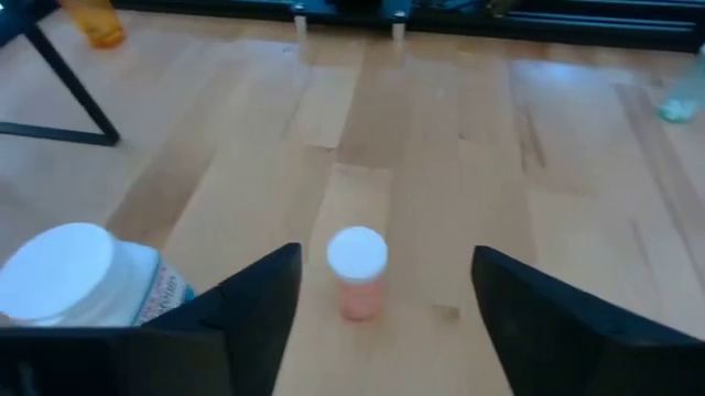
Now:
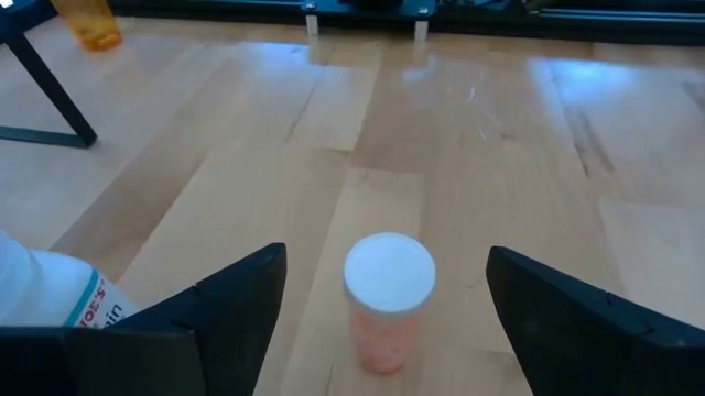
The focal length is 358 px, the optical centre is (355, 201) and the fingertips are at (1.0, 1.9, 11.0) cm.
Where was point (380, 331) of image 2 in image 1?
[354, 291]
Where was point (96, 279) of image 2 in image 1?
[160, 261]
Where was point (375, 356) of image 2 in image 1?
[351, 308]
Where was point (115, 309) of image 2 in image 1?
[171, 279]
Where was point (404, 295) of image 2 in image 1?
[368, 269]
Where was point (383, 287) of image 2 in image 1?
[354, 265]
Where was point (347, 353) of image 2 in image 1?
[331, 306]
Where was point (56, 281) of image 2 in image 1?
[141, 265]
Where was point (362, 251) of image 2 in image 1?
[341, 238]
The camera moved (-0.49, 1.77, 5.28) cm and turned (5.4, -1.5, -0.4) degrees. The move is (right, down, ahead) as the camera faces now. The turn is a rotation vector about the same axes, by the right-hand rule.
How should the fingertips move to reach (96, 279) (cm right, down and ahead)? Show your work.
Same point in image 1: (160, 261)
Lens distortion: small
With the camera's turn undone = (160, 261) rotated by (-5.4, 1.5, 0.4) degrees = (168, 294)
Disparity in x = 168 - 96 = 72 px
Pixels from centre = 168 - 355 = -187 px
Depth = (focal length * move right - pixels from centre * move ahead) / disparity = (358 * (-0.49) - (-187) * 5.28) / 72 = (-175.42 - (-987.36)) / 72 = 811.94 / 72 = 11.3 cm
Right of the camera = (x - centre x) * depth / focal length = (96 - 355) * 11.3 / 358 = -8.2 cm
Down from the camera = (y - centre y) * depth / focal length = (279 - 201) * 11.3 / 358 = 2.5 cm
Offset = (right, down, depth) - fingertips = (-8.2, 2.5, 11.3) - (1.0, 1.9, 11.0) = (-9.2, 0.6, 0.3) cm
Would the fingertips close on that exact spot? no
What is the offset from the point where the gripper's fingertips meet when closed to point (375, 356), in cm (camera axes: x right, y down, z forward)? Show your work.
Same point in image 1: (351, 308)
Lens distortion: small
With the camera's turn undone = (351, 308) rotated by (-5.4, 1.5, 0.4) degrees = (360, 346)
Disparity in x = 360 - 375 = -15 px
Pixels from centre = 360 - 355 = 5 px
Depth = (focal length * move right - pixels from centre * move ahead) / disparity = (358 * (-0.49) - 5 * 5.28) / (-15) = (-175.42 - 26.4) / (-15) = -201.82 / (-15) = 13.5 cm
Right of the camera = (x - centre x) * depth / focal length = (375 - 355) * 13.5 / 358 = 0.8 cm
Down from the camera = (y - centre y) * depth / focal length = (356 - 201) * 13.5 / 358 = 5.8 cm
Offset = (right, down, depth) - fingertips = (0.8, 5.8, 13.5) - (1.0, 1.9, 11.0) = (-0.2, 3.9, 2.5) cm
Would the fingertips close on that exact spot? no
